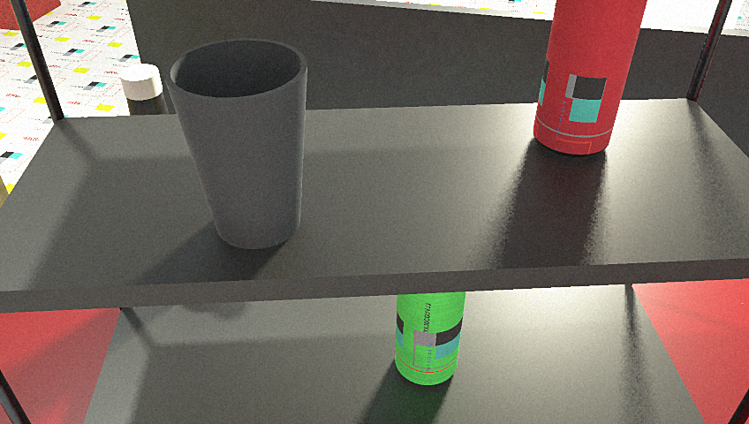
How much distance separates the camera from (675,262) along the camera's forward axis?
0.358 metres

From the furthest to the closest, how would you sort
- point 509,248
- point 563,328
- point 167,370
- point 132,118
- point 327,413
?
1. point 563,328
2. point 167,370
3. point 327,413
4. point 132,118
5. point 509,248

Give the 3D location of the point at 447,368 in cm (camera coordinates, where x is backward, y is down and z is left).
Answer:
(-52.1, 12.8, -5.9)

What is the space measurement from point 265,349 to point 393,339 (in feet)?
0.373

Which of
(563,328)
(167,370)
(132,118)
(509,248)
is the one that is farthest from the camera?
(563,328)

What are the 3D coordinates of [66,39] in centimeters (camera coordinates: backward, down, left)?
(-280.0, -75.7, 135.0)

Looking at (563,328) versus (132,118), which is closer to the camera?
(132,118)

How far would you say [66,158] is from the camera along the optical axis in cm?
43.7

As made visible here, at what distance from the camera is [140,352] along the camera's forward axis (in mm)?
559

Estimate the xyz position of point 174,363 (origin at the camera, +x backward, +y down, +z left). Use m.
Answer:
(-0.550, 0.131, 0.172)

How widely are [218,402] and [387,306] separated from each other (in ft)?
0.575

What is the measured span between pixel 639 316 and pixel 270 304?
13.59 inches

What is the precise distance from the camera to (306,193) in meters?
0.406

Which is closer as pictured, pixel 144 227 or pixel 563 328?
pixel 144 227

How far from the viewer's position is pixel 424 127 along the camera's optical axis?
47.0cm

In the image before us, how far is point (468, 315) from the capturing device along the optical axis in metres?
0.594

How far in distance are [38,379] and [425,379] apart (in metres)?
0.337

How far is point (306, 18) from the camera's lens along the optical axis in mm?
893

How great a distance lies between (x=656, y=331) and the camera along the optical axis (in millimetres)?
600

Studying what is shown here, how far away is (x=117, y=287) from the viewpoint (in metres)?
0.341

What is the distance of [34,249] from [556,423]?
0.394 metres

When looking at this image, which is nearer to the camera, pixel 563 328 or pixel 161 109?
pixel 161 109

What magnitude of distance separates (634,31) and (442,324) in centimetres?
24.1
